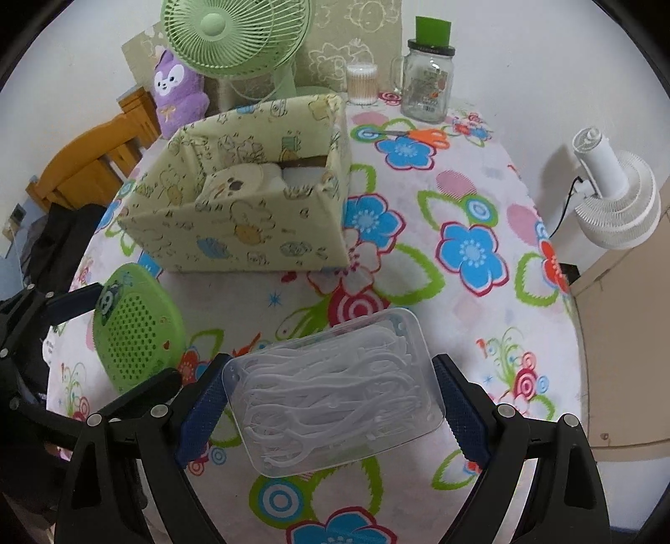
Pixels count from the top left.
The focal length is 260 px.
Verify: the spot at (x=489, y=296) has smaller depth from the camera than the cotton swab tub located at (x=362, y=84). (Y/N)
Y.

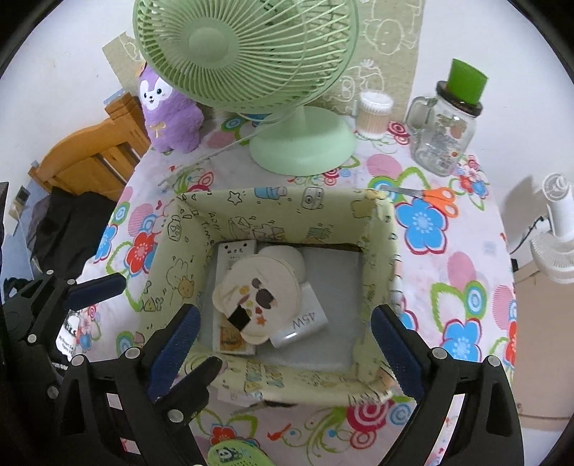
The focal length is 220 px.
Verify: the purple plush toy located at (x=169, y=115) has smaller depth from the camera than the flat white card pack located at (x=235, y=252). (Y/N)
N.

